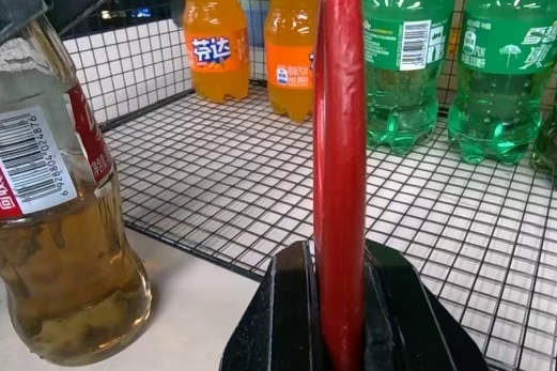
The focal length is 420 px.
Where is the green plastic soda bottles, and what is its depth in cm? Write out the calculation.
Location: (505, 56)
Opposite edges: (458, 52), (554, 66)
Span in pixels = √((554 - 458)² + (66 - 52)²) = 97 px
Actual span ≈ 5.9 cm
Depth = focal length · actual span / span in pixels = 420 · 5.9 / 97 = 25.5 cm
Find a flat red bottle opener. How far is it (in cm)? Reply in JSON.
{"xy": [340, 171], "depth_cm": 5.6}
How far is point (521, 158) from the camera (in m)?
0.304
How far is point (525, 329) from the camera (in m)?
0.179
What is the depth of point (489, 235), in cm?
23.8
